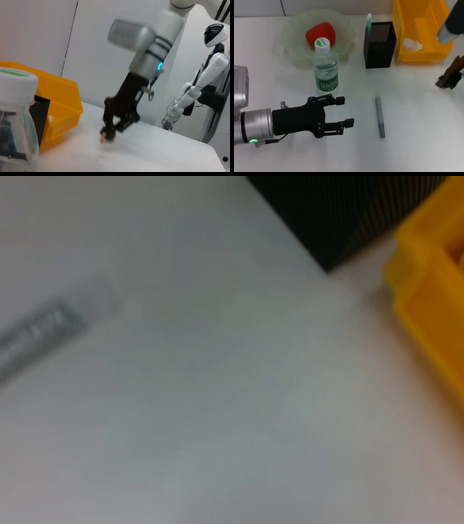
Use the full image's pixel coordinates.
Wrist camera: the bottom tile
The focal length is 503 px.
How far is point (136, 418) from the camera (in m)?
0.22
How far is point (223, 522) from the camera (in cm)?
21.6
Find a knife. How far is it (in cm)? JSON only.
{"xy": [25, 346], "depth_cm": 22.4}
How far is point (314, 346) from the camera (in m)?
0.24
